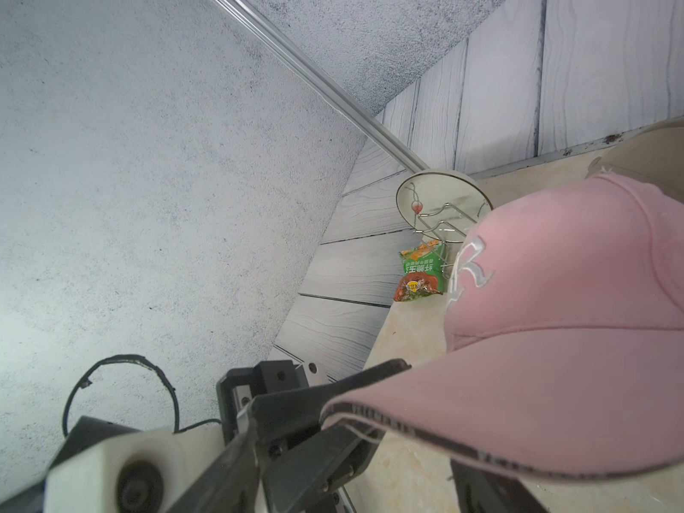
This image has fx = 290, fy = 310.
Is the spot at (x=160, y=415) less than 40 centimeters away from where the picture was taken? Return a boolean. false
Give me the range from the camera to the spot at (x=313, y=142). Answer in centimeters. It's 69.9 centimeters away.
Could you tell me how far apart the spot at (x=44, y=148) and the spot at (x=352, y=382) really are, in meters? They're about 0.664 meters apart.
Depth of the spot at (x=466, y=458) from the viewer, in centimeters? Its depth is about 6.2 centimeters.
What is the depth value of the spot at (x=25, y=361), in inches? Roughly 20.0 inches from the viewpoint.
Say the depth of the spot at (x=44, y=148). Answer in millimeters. That's 514 millimeters.
